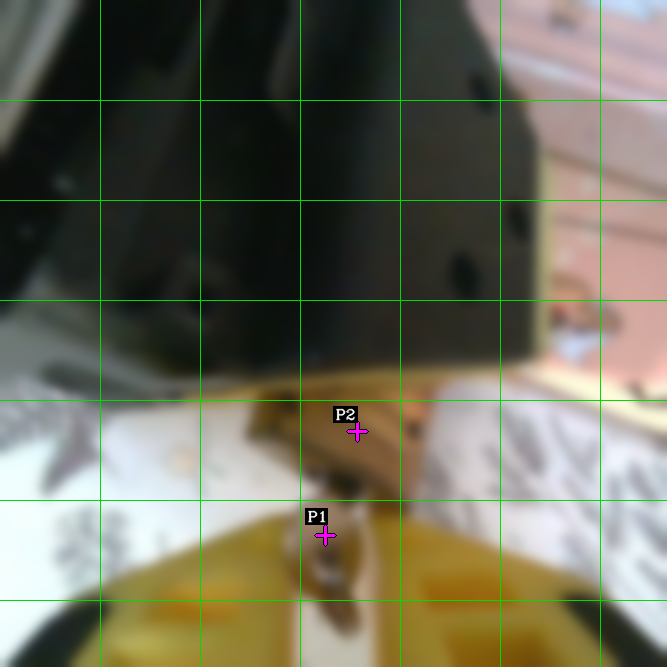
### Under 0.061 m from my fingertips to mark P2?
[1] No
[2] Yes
2

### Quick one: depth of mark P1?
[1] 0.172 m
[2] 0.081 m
2

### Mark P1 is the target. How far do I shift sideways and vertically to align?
left: 0.001 m; up: 0.010 m

